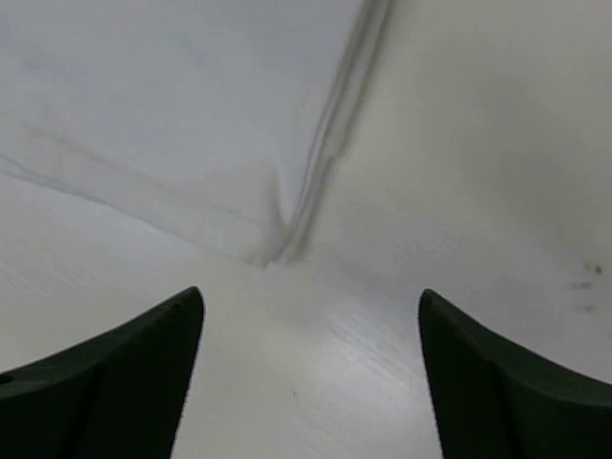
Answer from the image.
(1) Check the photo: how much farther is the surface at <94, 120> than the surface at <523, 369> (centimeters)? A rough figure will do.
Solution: 15
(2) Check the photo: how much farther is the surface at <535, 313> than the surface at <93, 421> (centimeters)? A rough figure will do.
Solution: 16
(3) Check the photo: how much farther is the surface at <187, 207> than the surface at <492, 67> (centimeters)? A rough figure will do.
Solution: 4
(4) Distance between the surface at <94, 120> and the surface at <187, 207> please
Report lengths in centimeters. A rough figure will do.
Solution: 6
